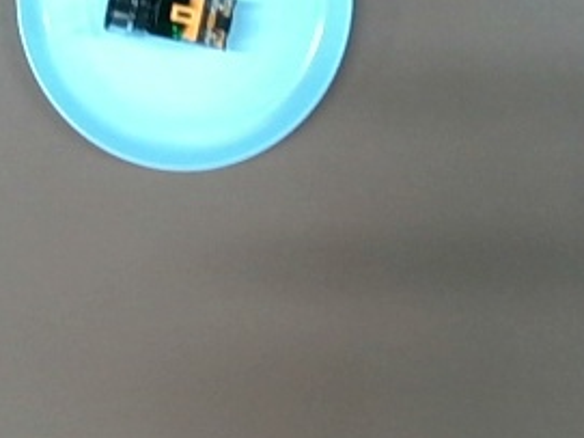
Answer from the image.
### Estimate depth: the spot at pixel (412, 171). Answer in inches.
20.2 in

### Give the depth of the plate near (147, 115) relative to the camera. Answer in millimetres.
486 mm

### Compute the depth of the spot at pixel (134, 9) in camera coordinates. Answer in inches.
17.4 in

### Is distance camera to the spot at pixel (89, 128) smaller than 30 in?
yes

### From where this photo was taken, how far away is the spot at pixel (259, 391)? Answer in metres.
0.539 m

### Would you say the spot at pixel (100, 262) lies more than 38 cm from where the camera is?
yes

